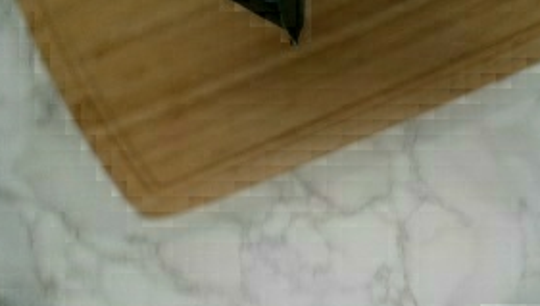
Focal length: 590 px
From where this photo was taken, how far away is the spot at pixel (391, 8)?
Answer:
Roughly 39.5 cm
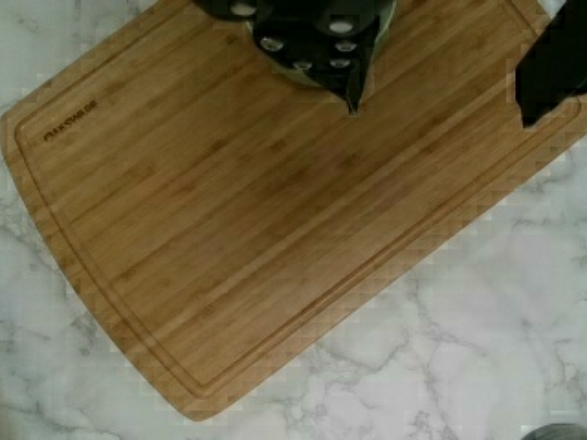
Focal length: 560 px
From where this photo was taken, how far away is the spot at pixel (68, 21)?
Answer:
Roughly 49.0 cm
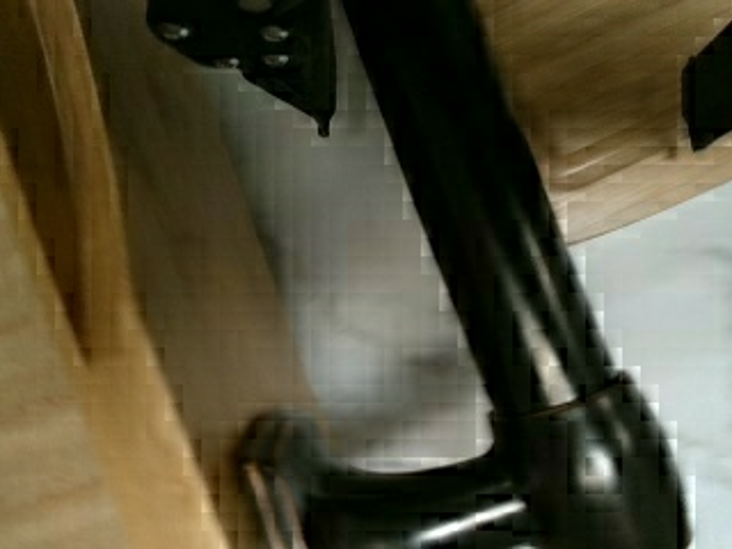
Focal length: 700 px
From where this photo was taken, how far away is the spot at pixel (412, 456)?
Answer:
Roughly 20.7 cm
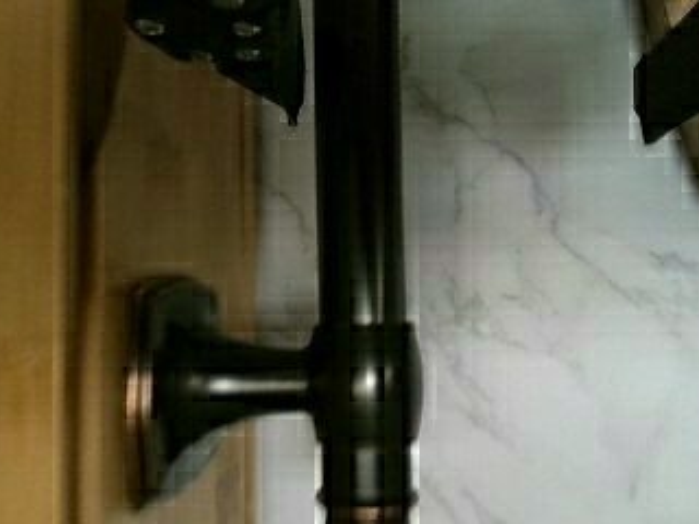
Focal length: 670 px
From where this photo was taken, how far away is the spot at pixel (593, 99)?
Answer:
Roughly 23.9 cm
